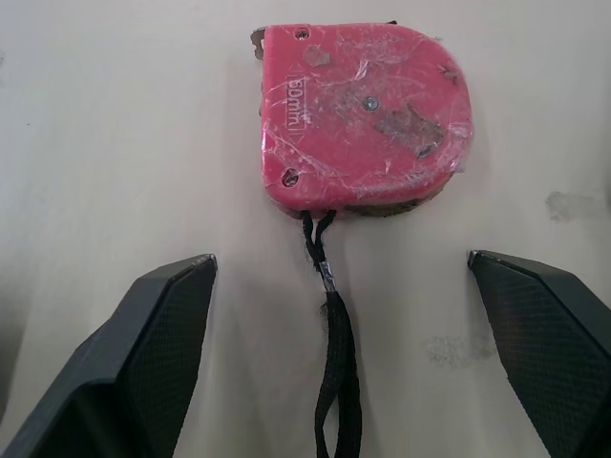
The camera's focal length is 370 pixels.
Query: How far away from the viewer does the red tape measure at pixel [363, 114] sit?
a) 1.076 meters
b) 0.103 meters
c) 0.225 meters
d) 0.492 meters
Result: b
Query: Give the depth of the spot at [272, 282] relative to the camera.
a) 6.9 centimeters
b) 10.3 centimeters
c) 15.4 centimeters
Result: b
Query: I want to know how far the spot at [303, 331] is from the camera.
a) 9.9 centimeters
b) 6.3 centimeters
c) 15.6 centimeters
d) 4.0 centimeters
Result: a
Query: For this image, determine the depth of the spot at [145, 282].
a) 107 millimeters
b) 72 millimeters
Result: b
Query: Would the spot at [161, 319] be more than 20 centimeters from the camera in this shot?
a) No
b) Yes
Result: a
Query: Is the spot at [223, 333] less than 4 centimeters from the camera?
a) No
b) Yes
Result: a
